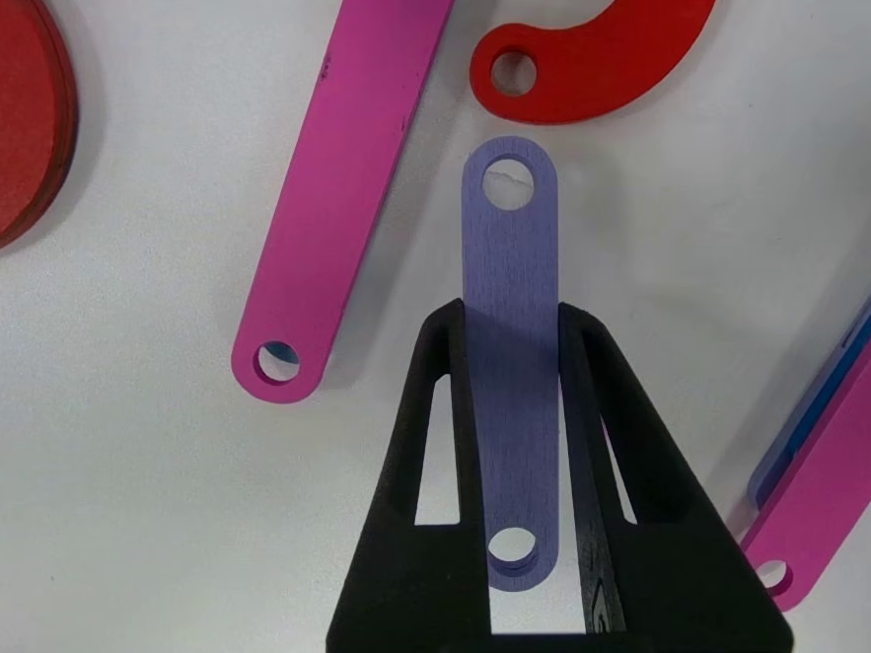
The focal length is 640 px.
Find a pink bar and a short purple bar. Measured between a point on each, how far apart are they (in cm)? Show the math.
Pink bar: at (341, 194), depth ≈ 12.8 cm
Short purple bar: at (509, 243), depth ≈ 12.0 cm
Offset across the image ≈ 3.5 cm
Depth offset = 12.8 - 12.0 = 0.8 cm
Total distance = sqrt(offset across the image^2 + depth offset^2) = sqrt(3.5^2 + 0.8^2) = 3.6 cm
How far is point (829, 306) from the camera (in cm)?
14.8
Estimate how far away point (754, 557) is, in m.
0.149
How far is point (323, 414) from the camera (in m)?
0.150
